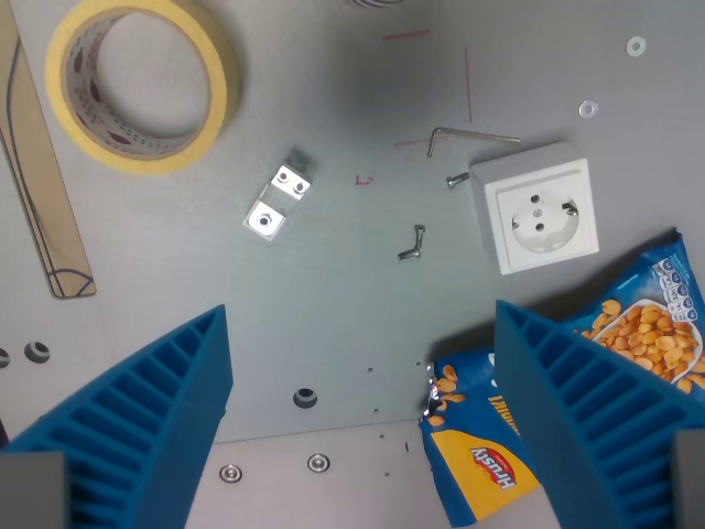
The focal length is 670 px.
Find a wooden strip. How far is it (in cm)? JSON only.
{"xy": [39, 187], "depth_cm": 43.9}
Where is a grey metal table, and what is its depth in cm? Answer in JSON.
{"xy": [364, 287], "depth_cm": 47.0}
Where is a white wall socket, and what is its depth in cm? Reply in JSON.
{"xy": [540, 215], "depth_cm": 40.9}
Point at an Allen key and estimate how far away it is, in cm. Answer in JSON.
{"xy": [494, 137], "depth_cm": 43.1}
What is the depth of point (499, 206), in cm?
40.2
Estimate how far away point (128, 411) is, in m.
0.11
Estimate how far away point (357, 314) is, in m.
0.48
